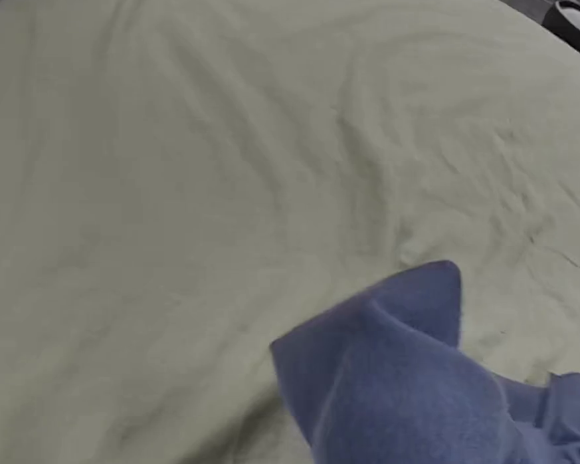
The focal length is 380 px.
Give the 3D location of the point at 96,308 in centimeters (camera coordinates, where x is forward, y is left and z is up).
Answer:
(24.8, 13.9, -4.3)

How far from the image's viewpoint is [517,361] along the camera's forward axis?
9.77 inches

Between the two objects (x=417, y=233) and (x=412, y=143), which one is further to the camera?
(x=412, y=143)

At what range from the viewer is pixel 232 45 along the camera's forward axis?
429 millimetres

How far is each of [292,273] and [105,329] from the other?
0.137 meters

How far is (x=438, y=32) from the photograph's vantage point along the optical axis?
21.75 inches

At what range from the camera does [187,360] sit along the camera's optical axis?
23.2 centimetres

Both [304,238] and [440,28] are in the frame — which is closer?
[304,238]

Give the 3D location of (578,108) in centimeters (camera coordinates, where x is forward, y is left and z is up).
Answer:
(53.9, -49.0, 26.5)

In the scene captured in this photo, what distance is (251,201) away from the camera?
1.002 ft

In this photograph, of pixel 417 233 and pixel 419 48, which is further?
pixel 419 48

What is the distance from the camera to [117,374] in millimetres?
224

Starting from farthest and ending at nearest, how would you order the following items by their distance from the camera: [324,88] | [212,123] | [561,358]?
[324,88] > [212,123] > [561,358]

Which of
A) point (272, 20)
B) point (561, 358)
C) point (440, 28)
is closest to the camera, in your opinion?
point (561, 358)

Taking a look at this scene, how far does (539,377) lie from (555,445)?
0.067m

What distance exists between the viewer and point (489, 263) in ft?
0.981

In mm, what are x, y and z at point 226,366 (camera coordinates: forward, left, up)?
(231, 43, -82)

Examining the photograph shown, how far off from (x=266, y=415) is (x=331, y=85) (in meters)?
0.335

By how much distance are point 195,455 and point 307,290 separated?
5.21 inches

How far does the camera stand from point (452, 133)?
394 mm

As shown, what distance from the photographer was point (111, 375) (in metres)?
0.223

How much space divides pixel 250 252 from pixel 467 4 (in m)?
0.765

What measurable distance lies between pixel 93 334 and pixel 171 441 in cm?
9.0
